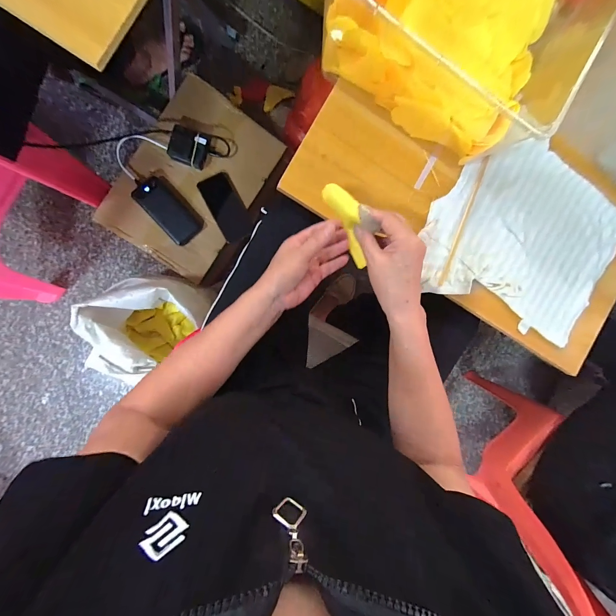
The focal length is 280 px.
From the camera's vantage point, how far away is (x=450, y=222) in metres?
0.447

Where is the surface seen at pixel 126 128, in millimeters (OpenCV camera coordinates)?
(-543, -537, 851)

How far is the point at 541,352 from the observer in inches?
18.96

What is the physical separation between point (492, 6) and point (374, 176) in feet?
0.793

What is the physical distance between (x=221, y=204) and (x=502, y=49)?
1.906 ft

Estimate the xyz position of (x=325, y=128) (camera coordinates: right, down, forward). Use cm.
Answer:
(2.6, -26.2, 41.5)

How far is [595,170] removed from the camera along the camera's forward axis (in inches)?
19.34

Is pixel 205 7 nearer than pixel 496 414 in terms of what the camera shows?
Yes

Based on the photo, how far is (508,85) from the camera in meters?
0.392

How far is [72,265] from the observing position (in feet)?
2.719

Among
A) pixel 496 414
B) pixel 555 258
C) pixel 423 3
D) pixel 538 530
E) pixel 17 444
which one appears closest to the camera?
pixel 423 3

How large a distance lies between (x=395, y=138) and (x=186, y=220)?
1.618ft

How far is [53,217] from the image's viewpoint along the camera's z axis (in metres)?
0.824

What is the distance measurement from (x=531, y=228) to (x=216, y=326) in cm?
51.6

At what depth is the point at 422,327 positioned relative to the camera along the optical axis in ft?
1.140

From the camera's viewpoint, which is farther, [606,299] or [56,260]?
[56,260]

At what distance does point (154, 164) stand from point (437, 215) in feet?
2.075

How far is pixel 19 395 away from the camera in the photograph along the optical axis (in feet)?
2.705

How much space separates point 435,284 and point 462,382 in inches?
29.34

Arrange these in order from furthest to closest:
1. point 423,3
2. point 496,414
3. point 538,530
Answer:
point 496,414, point 538,530, point 423,3

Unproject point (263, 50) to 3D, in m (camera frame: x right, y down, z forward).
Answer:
(-0.136, -0.789, 0.873)

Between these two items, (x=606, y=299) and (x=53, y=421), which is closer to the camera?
(x=606, y=299)

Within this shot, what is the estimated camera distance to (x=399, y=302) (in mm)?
335
